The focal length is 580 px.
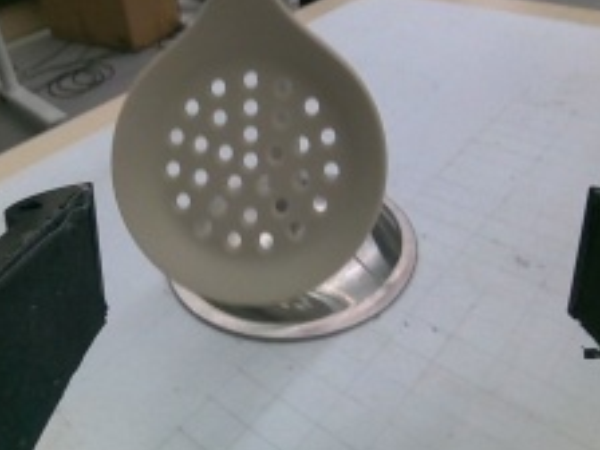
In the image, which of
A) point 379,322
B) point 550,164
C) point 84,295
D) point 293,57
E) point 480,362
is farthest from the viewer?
point 550,164

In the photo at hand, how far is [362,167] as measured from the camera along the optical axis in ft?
0.697

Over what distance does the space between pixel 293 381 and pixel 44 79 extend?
84.40 inches

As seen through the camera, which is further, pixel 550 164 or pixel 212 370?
pixel 550 164

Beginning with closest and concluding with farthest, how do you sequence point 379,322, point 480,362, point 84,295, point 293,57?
point 84,295 < point 293,57 < point 480,362 < point 379,322

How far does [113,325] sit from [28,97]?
178.6 centimetres

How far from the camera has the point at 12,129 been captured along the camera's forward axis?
5.938 ft

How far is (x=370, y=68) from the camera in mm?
545

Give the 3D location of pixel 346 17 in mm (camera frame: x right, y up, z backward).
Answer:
(53, 239, -657)

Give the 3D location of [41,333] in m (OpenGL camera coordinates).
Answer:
(-0.032, -0.013, -0.071)

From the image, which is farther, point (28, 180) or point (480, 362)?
point (28, 180)

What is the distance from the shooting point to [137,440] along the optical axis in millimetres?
259

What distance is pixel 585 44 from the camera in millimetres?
561

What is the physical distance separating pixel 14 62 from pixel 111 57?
0.401m

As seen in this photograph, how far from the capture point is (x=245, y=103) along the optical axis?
0.213 meters

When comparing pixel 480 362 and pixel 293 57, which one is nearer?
pixel 293 57

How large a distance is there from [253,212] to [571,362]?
16.9cm

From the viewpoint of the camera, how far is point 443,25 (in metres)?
0.619

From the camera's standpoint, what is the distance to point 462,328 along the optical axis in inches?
11.72

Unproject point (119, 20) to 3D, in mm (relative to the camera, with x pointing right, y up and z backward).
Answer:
(-701, 794, -2179)

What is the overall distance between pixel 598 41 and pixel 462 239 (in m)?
0.349

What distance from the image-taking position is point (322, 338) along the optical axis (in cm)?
29.7

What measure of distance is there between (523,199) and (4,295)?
0.361 metres
